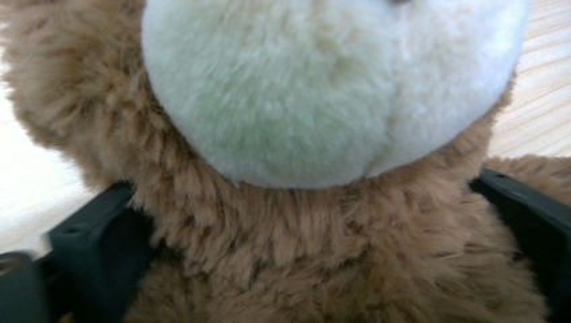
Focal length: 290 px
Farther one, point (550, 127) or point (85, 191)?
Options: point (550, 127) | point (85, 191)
point (550, 127)
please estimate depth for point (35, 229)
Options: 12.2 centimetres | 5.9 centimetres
12.2 centimetres
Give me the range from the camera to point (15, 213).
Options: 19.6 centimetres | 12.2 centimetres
12.2 centimetres
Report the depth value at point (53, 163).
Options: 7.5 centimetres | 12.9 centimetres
12.9 centimetres
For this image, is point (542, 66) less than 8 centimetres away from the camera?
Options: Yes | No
No
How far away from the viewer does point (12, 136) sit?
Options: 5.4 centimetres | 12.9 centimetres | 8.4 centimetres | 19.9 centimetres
12.9 centimetres
